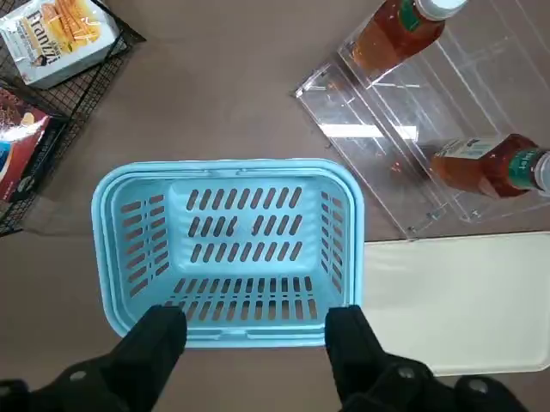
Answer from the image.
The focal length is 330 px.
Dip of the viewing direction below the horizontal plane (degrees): 81°
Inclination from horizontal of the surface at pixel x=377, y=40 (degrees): 90°
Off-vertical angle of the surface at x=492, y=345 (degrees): 90°
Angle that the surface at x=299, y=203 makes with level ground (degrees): 2°
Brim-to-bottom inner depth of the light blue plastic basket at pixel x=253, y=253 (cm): 18.1 cm
